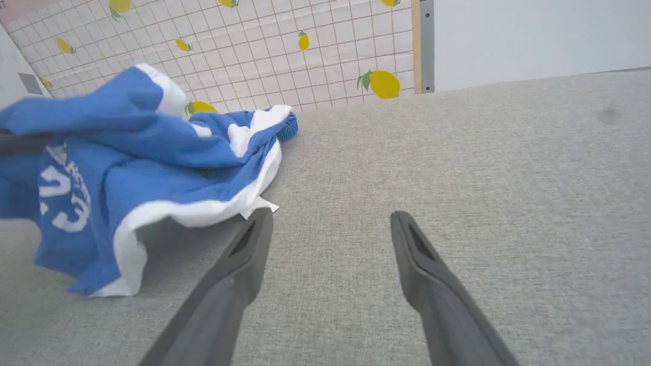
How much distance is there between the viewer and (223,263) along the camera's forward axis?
8.0 centimetres

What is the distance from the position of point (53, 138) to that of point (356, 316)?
0.705ft

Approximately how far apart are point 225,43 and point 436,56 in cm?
63.6

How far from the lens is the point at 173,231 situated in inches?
9.55

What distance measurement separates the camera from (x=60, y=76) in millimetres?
975

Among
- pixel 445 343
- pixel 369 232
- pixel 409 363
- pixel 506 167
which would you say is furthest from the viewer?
pixel 506 167

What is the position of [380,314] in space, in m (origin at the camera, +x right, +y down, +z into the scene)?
(0.029, 0.070, 0.156)

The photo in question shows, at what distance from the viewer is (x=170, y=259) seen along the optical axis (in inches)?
8.59

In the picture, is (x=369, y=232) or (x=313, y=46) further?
(x=313, y=46)

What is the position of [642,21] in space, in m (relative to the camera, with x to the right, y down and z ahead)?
(0.889, -0.454, 0.808)

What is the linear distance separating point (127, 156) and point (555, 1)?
3.607ft

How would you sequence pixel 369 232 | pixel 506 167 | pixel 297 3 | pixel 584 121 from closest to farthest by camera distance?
1. pixel 369 232
2. pixel 506 167
3. pixel 584 121
4. pixel 297 3

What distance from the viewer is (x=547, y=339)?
0.132 metres

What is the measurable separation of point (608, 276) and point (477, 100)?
9.07 inches

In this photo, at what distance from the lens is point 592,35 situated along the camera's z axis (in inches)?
33.49

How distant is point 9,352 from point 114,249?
114 millimetres

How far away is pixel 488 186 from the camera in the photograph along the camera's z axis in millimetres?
211

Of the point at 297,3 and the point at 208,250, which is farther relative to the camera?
the point at 297,3

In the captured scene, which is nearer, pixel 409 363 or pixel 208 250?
pixel 409 363

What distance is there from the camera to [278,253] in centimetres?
20.1

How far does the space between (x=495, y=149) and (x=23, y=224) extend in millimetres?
485

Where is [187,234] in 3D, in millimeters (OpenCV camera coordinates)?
(-110, 42, 236)

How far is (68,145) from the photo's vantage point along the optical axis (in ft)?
0.595
